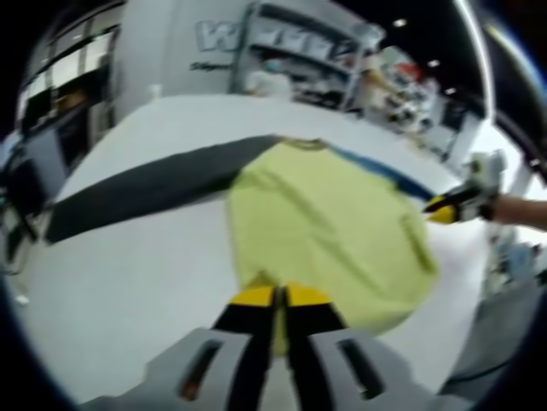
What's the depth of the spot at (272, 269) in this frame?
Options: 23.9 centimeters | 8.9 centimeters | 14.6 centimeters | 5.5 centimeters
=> 14.6 centimeters
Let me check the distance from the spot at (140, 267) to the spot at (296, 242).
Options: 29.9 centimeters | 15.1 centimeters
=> 15.1 centimeters
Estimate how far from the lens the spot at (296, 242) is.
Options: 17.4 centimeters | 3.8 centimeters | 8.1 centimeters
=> 17.4 centimeters
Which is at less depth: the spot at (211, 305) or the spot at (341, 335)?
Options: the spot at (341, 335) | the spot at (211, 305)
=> the spot at (341, 335)
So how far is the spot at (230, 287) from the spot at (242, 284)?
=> 0.9 centimeters
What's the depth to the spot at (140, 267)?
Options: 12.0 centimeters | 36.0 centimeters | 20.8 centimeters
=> 12.0 centimeters
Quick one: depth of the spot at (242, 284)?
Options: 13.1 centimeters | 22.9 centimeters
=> 13.1 centimeters
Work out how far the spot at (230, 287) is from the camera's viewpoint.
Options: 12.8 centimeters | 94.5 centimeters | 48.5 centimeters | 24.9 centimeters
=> 12.8 centimeters
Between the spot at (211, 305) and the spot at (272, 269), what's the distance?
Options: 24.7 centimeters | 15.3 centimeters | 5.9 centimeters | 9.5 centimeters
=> 5.9 centimeters
